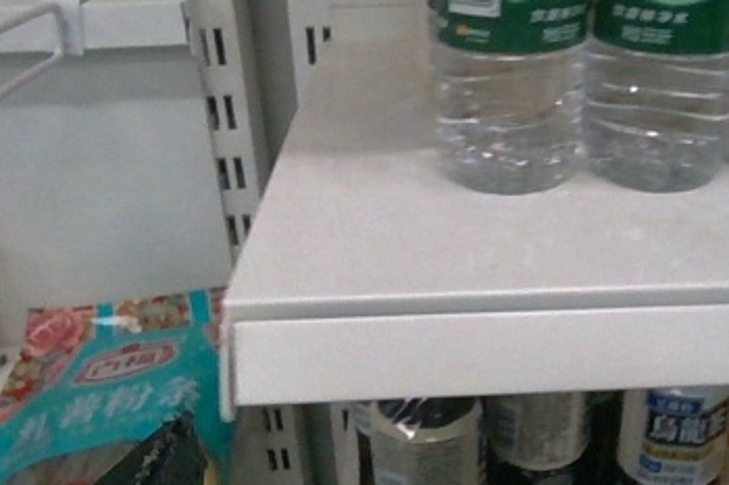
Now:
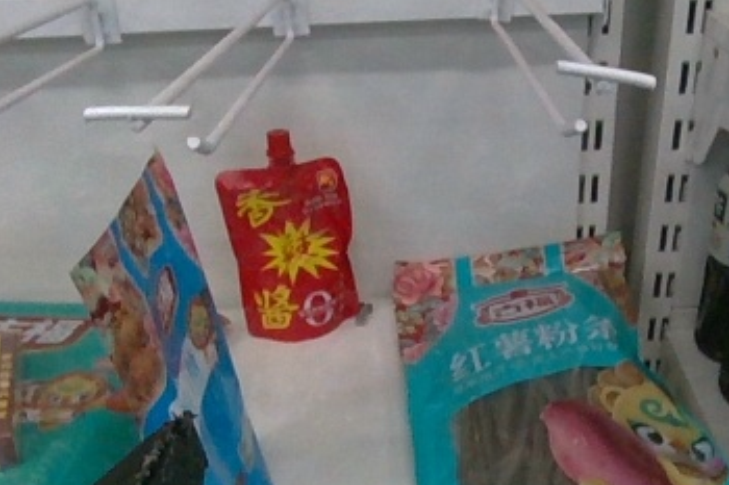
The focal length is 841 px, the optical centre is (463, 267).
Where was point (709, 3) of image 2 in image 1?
[327, 31]
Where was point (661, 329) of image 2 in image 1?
hidden
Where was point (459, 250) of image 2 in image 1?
[103, 296]
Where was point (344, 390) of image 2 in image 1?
out of view
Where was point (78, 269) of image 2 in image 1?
out of view
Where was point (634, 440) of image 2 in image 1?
out of view
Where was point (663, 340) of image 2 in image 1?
hidden
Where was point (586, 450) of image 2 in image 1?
out of view
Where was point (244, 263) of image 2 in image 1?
out of view
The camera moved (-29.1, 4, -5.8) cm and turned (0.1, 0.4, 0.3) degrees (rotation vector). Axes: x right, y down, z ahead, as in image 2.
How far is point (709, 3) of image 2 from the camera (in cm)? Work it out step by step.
Same point in image 1: (327, 31)
Lens distortion: small
Without the rotation = (327, 31) rotated by (-0.1, -0.4, -0.3) degrees = (320, 33)
Shift in x = 320 − 709 = -389 px
Pixels from centre = 320 − 463 = -143 px
Depth = (focal length × move right − pixels from centre × move ahead) / shift = (841 × (-29.1) − (-143) × (-5.8)) / (-389) = (-24473.1 − 829.4) / (-389) = -25302.5 / (-389) = 65.0 cm
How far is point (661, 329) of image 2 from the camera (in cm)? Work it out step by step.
Same point in image 1: hidden, so can't triangulate
Depth ≈ 80.9 cm
